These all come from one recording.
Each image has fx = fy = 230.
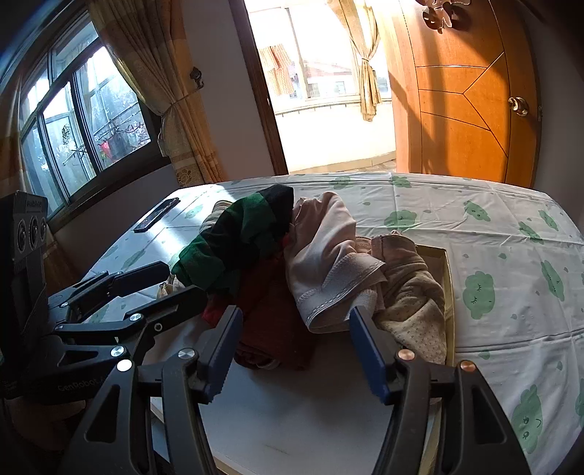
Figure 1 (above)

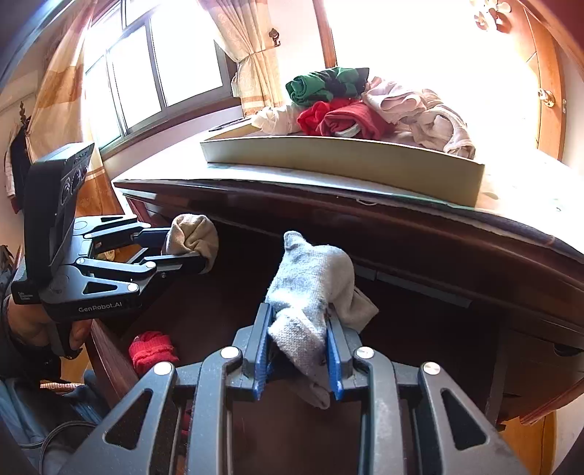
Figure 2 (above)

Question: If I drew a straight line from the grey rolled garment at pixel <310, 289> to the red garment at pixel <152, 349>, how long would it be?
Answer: 222 millimeters

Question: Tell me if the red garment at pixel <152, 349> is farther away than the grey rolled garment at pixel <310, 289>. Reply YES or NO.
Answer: YES

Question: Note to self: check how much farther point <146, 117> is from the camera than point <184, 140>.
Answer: 673 millimeters

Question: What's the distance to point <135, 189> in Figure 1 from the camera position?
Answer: 1031 millimeters

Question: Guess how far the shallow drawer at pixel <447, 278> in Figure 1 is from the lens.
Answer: 184 millimeters

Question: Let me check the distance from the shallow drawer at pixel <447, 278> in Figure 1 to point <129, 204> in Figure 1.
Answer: 1494 millimeters

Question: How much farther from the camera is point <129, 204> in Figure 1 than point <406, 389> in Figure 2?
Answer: 1016 millimeters

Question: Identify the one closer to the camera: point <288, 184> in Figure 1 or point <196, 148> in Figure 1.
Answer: point <288, 184> in Figure 1

